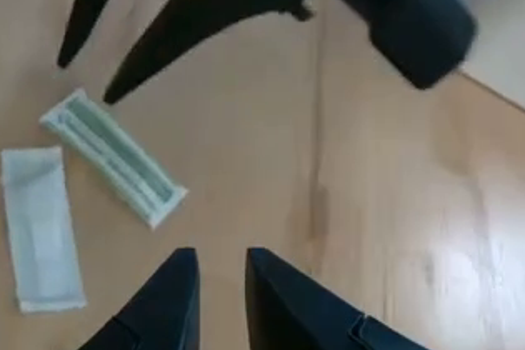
The estimate for the length of the small white packet at pixel (x=49, y=290) is 5.9 cm.
In reality, the small white packet at pixel (x=49, y=290) is 2.2 cm wide.
The range from the camera to the small white packet at pixel (x=49, y=290) is 18.0 cm.
